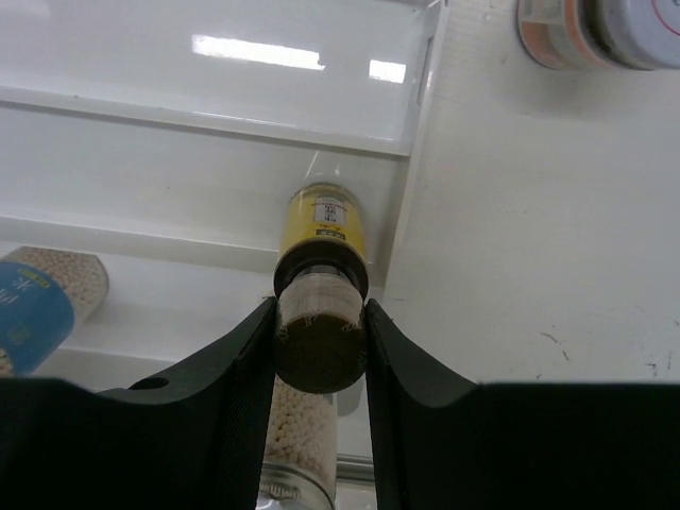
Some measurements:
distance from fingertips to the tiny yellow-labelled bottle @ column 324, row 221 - 0.04 m
